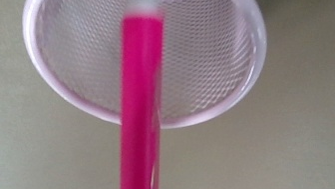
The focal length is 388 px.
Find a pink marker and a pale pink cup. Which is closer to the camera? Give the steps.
Pink marker: pixel (142, 145), depth ≈ 12.8 cm
Pale pink cup: pixel (209, 83), depth ≈ 17.7 cm
Depths: 12.8 < 17.7
Answer: pink marker
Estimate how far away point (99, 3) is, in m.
0.18
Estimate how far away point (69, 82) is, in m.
0.16
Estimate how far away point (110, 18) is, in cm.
18.7
